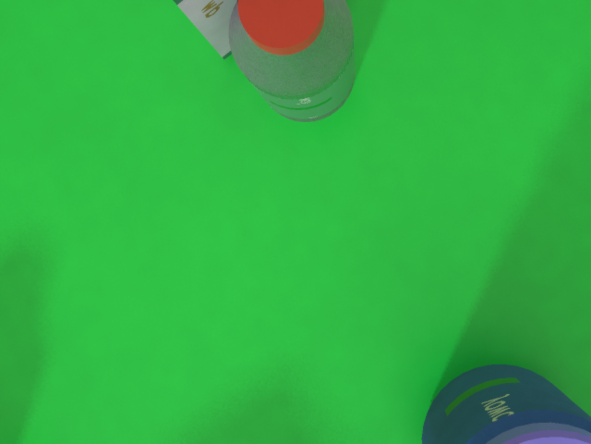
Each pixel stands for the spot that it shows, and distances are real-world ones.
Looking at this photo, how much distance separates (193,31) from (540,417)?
0.255 m

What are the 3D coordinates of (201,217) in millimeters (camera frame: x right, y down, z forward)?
(-49, -2, 436)

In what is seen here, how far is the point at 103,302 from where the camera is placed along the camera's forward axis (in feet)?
1.443

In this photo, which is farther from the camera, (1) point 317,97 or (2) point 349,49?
(1) point 317,97

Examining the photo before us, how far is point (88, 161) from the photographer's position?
0.440 metres

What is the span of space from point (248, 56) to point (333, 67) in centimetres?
3.4

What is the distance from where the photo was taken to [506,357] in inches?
16.69

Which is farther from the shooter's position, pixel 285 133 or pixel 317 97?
pixel 285 133

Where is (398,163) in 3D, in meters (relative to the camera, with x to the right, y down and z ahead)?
(0.053, -0.030, 0.428)

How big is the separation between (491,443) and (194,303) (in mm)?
182

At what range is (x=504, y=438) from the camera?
1.003 feet

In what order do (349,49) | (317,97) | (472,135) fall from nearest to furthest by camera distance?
1. (349,49)
2. (317,97)
3. (472,135)

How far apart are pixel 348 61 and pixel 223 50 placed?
0.095m

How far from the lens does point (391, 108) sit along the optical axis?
42.8 centimetres

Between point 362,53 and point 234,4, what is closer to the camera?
point 234,4

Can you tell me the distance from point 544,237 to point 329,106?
128 millimetres

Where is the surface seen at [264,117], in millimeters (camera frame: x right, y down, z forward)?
(-16, -54, 433)

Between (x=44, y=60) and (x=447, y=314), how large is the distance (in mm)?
248

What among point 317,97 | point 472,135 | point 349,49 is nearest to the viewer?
point 349,49

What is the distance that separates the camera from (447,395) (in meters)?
0.402

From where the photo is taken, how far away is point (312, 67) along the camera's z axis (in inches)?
12.61

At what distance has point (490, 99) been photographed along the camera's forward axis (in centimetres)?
42.4

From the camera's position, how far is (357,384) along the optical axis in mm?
430
